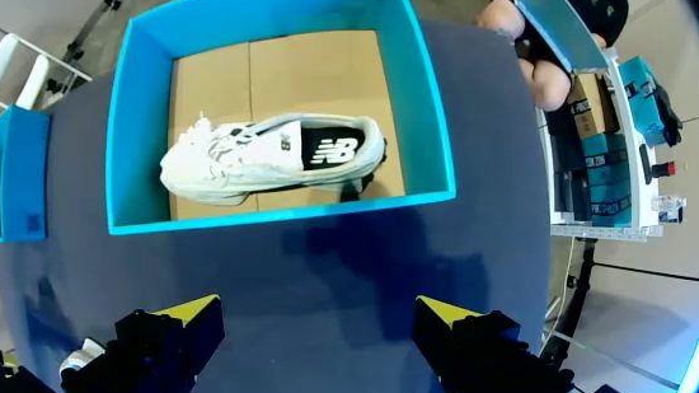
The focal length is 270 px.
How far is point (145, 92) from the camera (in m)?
0.302
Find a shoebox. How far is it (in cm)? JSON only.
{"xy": [259, 12], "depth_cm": 30.6}
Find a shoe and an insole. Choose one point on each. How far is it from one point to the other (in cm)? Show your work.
Shoe: pixel (217, 164), depth ≈ 28.5 cm
Insole: pixel (328, 148), depth ≈ 32.7 cm
Offset in the image plane ≈ 12.8 cm
Depth offset = 32.7 - 28.5 = 4.2 cm
Straight-line distance = √(offset in the image plane² + depth offset²) = √(12.8² + 4.2²) = 13.5 cm
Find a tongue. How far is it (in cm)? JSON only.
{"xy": [277, 148], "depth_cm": 26.9}
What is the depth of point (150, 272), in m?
0.373
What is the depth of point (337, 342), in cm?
36.9
